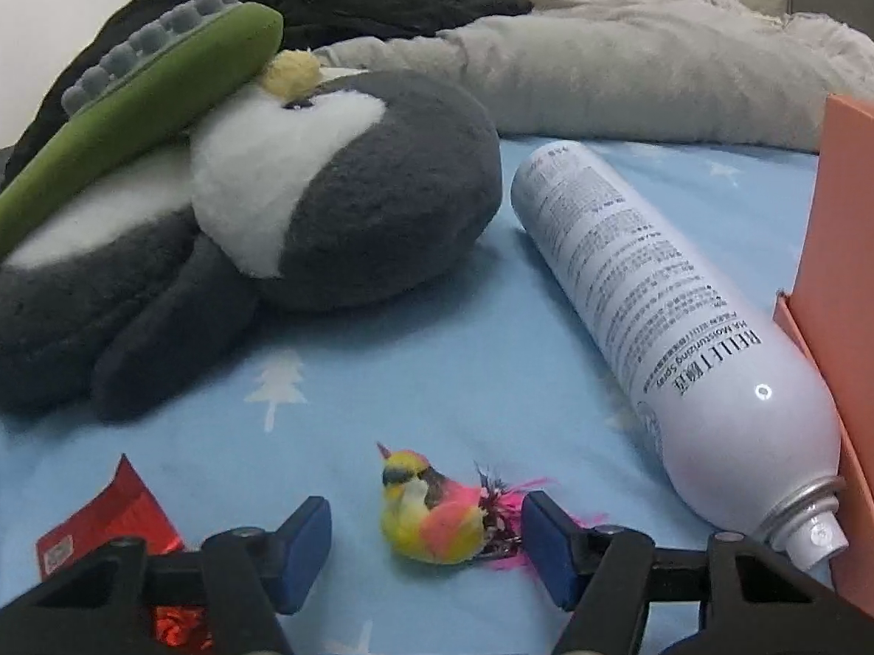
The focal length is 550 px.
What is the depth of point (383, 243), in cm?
21.4
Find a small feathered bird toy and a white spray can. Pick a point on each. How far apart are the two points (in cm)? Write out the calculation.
Small feathered bird toy: pixel (437, 519), depth ≈ 14.8 cm
White spray can: pixel (737, 412), depth ≈ 13.3 cm
Gap across the image ≈ 8.7 cm
Depth gap = 14.8 - 13.3 = 1.5 cm
Straight-line distance = √(gap across the image² + depth gap²) = √(8.7² + 1.5²) = 8.8 cm
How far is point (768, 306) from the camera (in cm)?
22.5
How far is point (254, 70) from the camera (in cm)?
20.8
